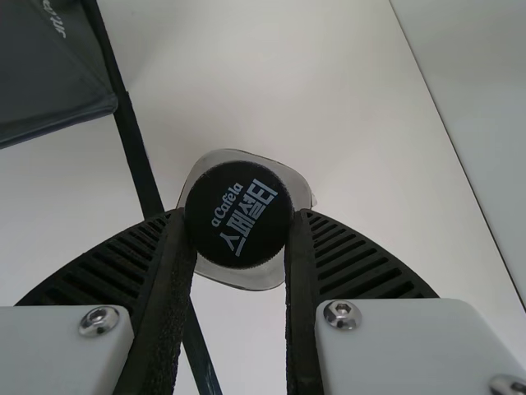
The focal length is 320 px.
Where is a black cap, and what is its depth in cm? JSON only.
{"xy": [238, 207], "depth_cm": 11.0}
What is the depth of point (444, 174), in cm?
33.0
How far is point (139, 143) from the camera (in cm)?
30.7
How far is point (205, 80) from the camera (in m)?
0.323
